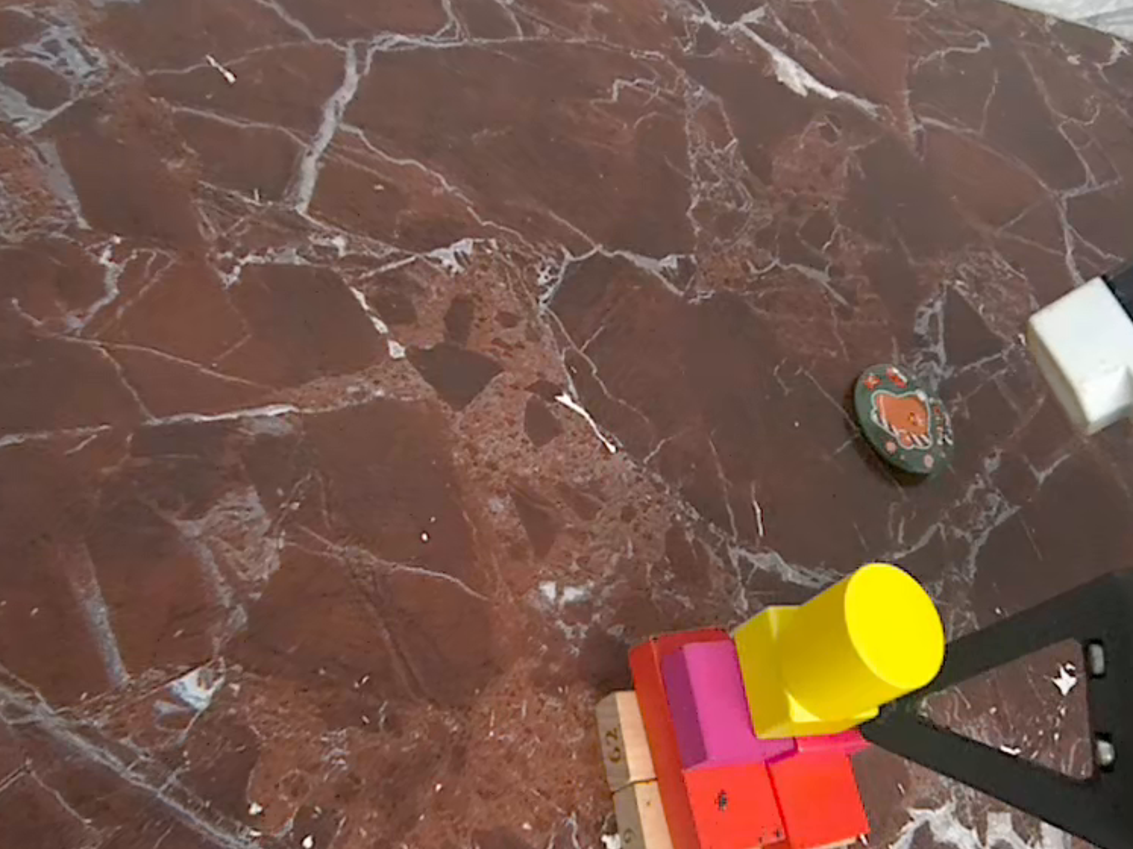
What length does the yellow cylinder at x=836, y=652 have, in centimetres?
Maybe 5 centimetres.
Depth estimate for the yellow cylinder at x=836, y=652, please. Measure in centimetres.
The yellow cylinder at x=836, y=652 sits about 25 centimetres away.
